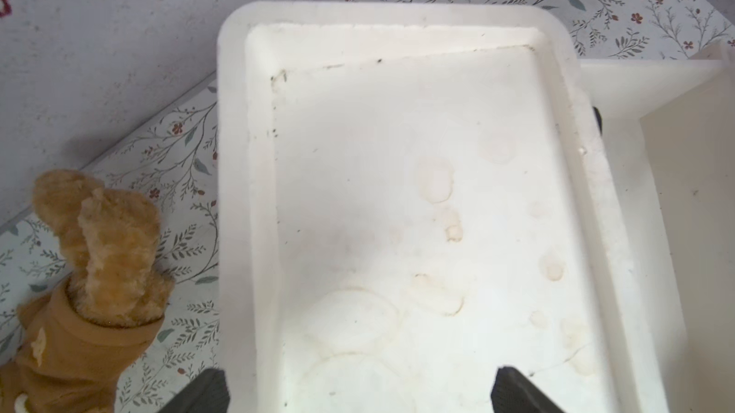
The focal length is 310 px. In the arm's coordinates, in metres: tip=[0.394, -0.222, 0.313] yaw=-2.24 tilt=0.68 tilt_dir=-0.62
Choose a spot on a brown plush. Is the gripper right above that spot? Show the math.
Brown plush: at (90, 270)
Spot straight below the gripper: (375, 343)
Gap right in the picture ≈ -0.287 m
Gap up in the picture ≈ 0.038 m
Picture right, in the arm's axes = (cos(yaw), sin(yaw)) = (cos(-2.24), sin(-2.24)) = (-0.620, -0.784)
Picture up, in the arm's axes = (-sin(yaw), cos(yaw)) = (0.784, -0.620)
Move = gap right * picture right + gap up * picture up = -0.287 * (-0.620, -0.784) + 0.038 * (0.784, -0.620) = (0.208, 0.201) m
Target = tip + move = (0.394, -0.222) + (0.208, 0.201) = (0.602, -0.021) m
Distance to move = sqrt(0.208^2 + 0.201^2) = 0.289 m
Lined up (within 0.02 m)? 0.289 >= 0.02, so no
